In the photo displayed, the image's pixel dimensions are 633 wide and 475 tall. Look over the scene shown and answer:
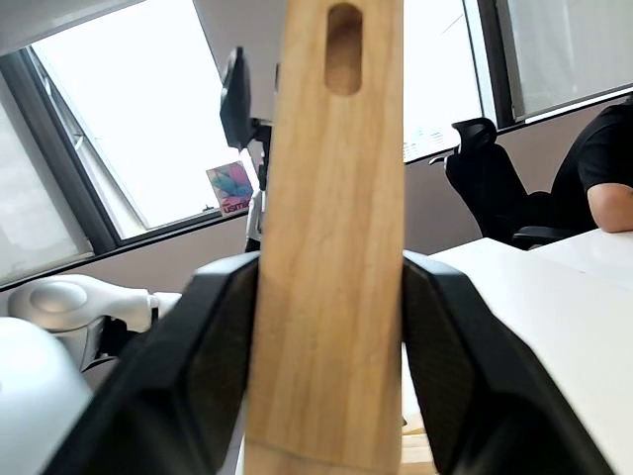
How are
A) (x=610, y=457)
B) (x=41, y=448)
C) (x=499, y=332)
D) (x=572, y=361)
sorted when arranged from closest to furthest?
(x=499, y=332), (x=41, y=448), (x=610, y=457), (x=572, y=361)

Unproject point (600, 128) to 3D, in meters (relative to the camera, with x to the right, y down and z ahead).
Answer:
(0.767, -0.340, 0.815)

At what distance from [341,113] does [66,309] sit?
0.324m

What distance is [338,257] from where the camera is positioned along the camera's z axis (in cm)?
8.1

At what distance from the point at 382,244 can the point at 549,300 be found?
0.618m

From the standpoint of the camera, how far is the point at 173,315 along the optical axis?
6.3 cm

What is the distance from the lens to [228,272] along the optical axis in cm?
7.2

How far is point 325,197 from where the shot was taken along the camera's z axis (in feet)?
0.274

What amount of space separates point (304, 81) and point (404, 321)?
2.86 inches

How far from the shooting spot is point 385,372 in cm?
7.8

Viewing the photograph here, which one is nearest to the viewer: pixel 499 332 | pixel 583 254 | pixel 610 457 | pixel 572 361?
pixel 499 332

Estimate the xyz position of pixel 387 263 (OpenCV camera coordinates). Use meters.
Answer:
(0.018, 0.003, 0.081)

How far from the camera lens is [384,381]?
77mm

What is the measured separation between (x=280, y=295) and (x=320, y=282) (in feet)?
0.037

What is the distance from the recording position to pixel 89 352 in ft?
0.949

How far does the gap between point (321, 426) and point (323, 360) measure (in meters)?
0.016

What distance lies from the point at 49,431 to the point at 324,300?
24.4 centimetres

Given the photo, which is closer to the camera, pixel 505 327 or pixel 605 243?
pixel 505 327

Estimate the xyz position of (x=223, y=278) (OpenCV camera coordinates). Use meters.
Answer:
(-0.023, 0.006, 0.070)

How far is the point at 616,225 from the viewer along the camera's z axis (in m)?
0.706

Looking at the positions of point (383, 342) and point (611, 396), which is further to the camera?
point (611, 396)

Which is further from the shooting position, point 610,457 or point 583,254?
point 583,254

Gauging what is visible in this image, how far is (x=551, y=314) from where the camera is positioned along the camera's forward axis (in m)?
0.511
